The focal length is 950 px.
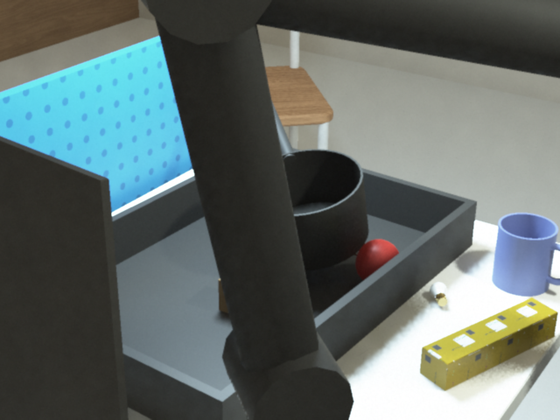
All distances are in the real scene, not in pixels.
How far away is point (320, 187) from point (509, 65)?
24.01 inches

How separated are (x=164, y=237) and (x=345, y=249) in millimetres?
312

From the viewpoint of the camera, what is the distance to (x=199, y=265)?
54.53 inches

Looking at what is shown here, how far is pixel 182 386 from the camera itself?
1.018m

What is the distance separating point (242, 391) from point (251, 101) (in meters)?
0.282

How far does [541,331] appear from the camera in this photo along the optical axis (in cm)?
120.4

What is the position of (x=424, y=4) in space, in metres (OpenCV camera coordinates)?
(0.115, -0.162, 0.747)

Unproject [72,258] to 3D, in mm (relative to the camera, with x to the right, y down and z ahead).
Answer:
(-161, 38, 731)

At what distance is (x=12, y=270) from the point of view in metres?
0.795

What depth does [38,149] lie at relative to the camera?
1.403 m

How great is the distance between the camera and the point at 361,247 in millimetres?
1327

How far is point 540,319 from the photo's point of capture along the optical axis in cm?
119.4

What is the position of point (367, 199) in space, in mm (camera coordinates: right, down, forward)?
(141, -18, 1527)

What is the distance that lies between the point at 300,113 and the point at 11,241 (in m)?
1.720

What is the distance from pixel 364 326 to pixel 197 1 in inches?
26.07

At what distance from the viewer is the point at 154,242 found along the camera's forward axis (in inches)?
56.76

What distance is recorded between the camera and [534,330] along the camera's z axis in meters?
1.193

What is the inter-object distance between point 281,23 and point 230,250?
188mm
